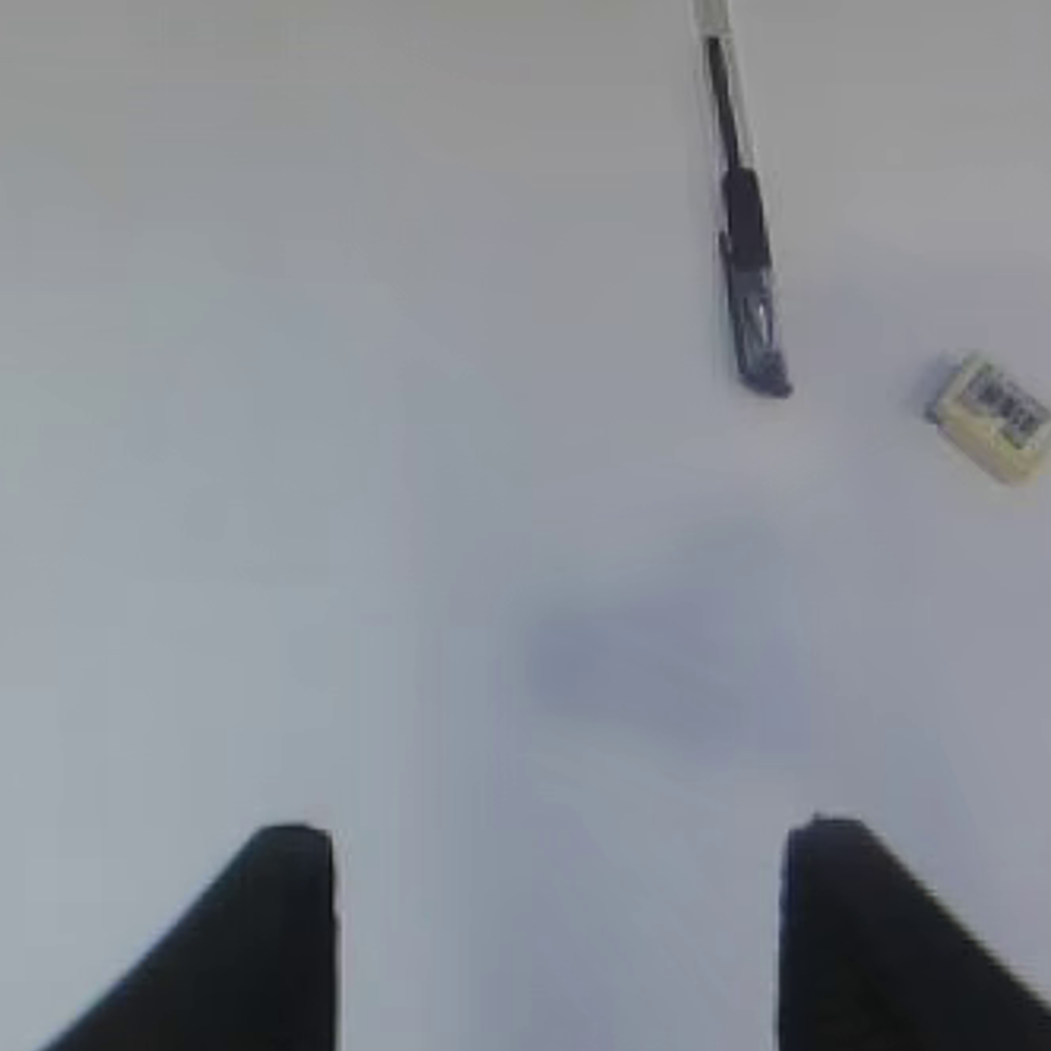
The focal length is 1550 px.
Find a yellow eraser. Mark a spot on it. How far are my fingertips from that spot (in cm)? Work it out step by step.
Where the fingertips would meet: at (562, 934), depth ≈ 12.0 cm
Yellow eraser: at (1008, 432), depth ≈ 42.2 cm
Forward = object depth - fingertip depth = 42.2 - 12.0 = 30.2 cm
Right of the fingertips ≈ 12.6 cm
Down from the fingertips ≈ -5.7 cm
Total distance = √(forward² + right² + down²) = √(30.2² + 12.6² + (-5.7)²) = 33.2 cm
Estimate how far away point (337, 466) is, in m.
0.400
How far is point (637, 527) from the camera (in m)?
0.409
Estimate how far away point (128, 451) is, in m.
0.392
